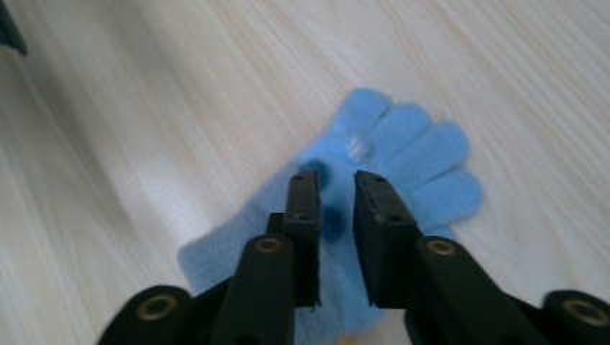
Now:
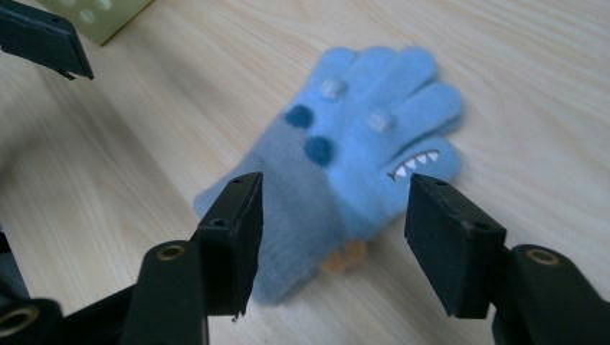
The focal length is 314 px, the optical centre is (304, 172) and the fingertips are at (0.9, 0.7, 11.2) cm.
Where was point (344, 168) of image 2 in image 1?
[349, 241]
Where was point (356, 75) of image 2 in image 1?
[384, 138]
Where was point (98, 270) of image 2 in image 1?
[39, 277]
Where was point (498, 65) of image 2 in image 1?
[522, 161]
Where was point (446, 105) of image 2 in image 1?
[466, 204]
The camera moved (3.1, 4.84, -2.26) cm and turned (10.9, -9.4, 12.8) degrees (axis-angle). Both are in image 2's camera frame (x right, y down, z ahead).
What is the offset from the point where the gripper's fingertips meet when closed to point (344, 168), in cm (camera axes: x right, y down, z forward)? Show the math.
In image 1: (349, 241)
Lens distortion: small
Without the rotation = (349, 241) rotated by (-10.9, 9.4, -12.8) degrees = (431, 292)
Parallax in y = 292 - 168 = 124 px
Pixels from centre = 292 - 172 = 120 px
Depth = (focal length * move down - pixels from centre * move ahead) / parallax = (314 * 4.84 - 120 * (-2.26)) / 124 = (1519.76 - (-271.2)) / 124 = 1790.96 / 124 = 14.4 cm
Right of the camera = (x - centre x) * depth / focal length = (344 - 304) * 14.4 / 314 = 1.8 cm
Down from the camera = (y - centre y) * depth / focal length = (168 - 172) * 14.4 / 314 = -0.2 cm
From the fingertips = (right, down, depth) - fingertips = (1.8, -0.2, 14.4) - (0.9, 0.7, 11.2) = (0.9, -0.9, 3.2) cm
Is that point where the fingertips would close? no
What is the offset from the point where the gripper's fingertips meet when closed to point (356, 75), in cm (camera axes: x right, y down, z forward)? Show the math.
In image 1: (384, 138)
Lens distortion: small
Without the rotation = (384, 138) rotated by (-10.9, 9.4, -12.8) degrees = (437, 174)
Parallax in y = 174 - 75 = 99 px
Pixels from centre = 174 - 172 = 2 px
Depth = (focal length * move down - pixels from centre * move ahead) / parallax = (314 * 4.84 - 2 * (-2.26)) / 99 = (1519.76 - (-4.52)) / 99 = 1524.28 / 99 = 15.4 cm
Right of the camera = (x - centre x) * depth / focal length = (356 - 304) * 15.4 / 314 = 2.6 cm
Down from the camera = (y - centre y) * depth / focal length = (75 - 172) * 15.4 / 314 = -4.8 cm
From the fingertips = (right, down, depth) - fingertips = (2.6, -4.8, 15.4) - (0.9, 0.7, 11.2) = (1.7, -5.5, 4.2) cm
Is that point where the fingertips would close? no
